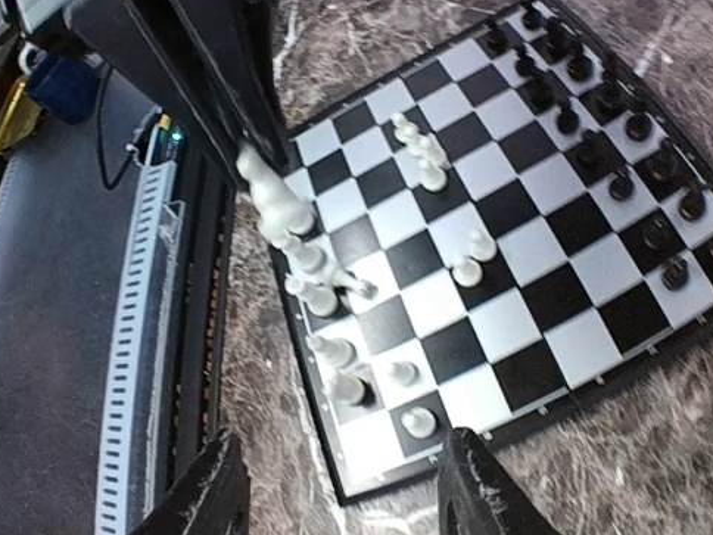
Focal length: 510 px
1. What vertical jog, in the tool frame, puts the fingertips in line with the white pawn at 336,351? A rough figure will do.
down: 5 in
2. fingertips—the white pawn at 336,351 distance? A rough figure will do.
8 in
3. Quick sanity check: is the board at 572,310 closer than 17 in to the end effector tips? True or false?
true
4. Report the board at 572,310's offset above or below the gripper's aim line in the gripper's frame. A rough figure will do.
down: 3 in
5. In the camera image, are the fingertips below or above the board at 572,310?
below
